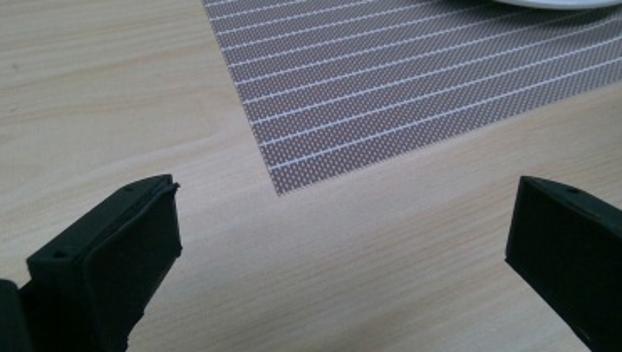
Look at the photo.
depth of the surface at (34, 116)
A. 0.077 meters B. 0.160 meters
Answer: B
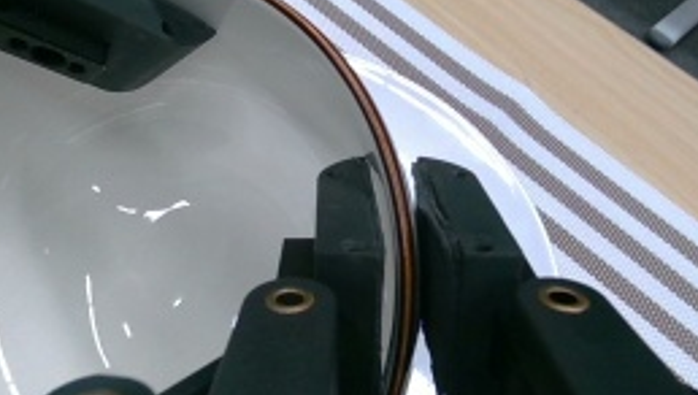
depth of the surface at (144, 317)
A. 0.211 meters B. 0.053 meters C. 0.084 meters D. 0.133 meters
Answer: D
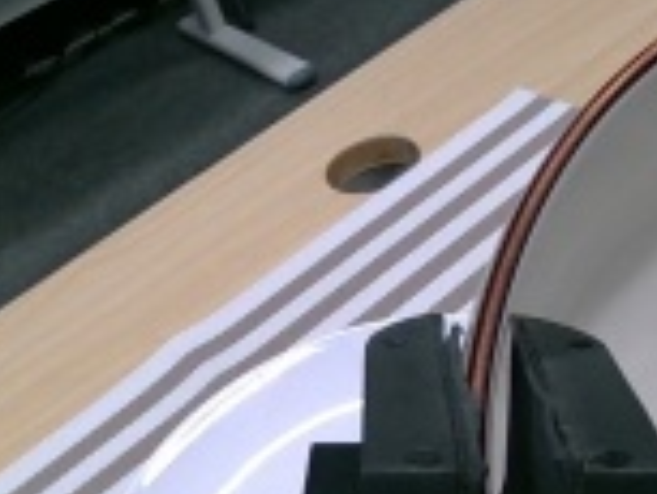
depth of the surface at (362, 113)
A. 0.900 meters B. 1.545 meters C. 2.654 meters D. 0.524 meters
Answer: D
